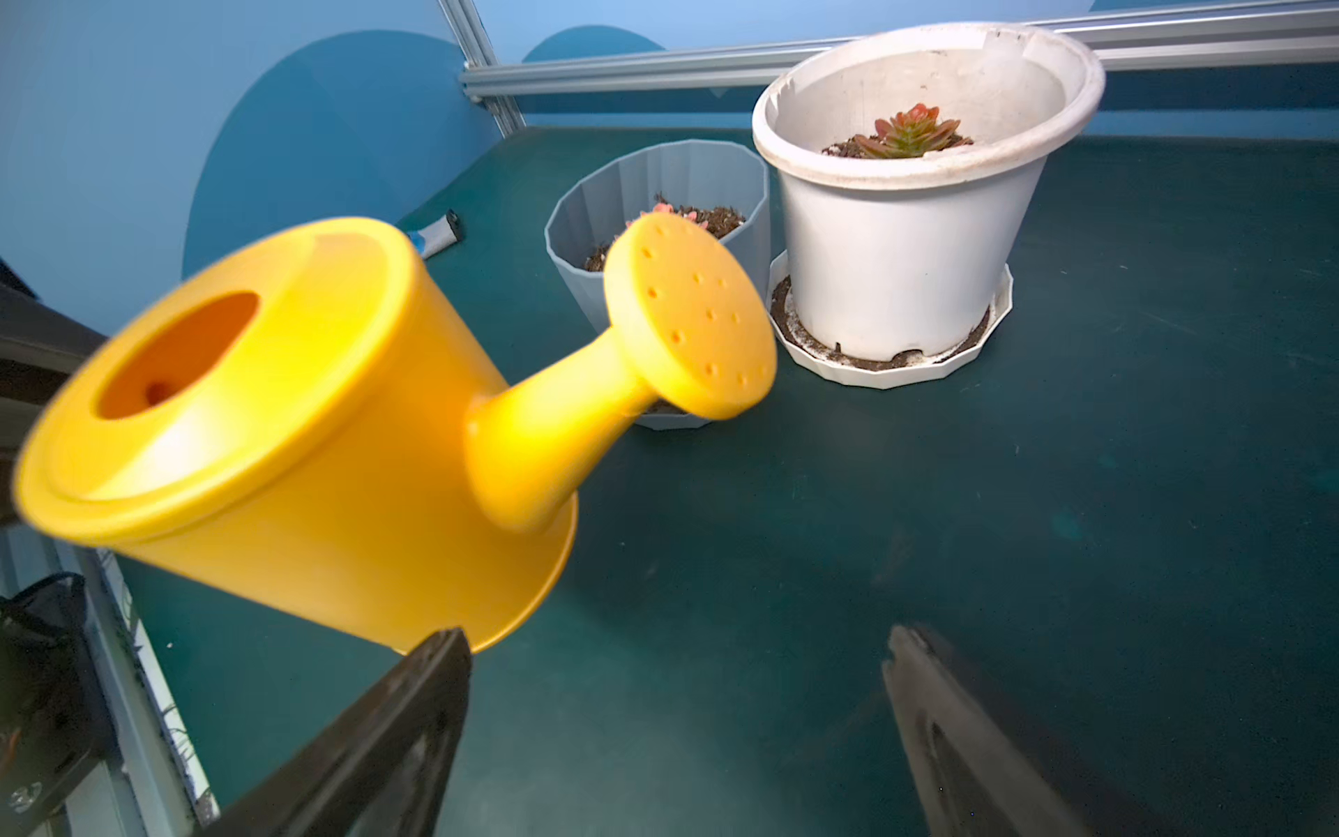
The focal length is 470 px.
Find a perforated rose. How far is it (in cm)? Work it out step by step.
Location: (689, 311)
Edge pixels: (628, 227), (747, 408)
Size in pixels = √((747 - 628)² + (408 - 227)²) = 217 px
Actual size ≈ 4.7 cm
Distance = focal length · actual size / size in pixels = 470 · 4.7 / 217 = 10.2 cm
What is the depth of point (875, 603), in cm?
24.7
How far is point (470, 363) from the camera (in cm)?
13.6
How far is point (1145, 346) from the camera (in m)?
0.299
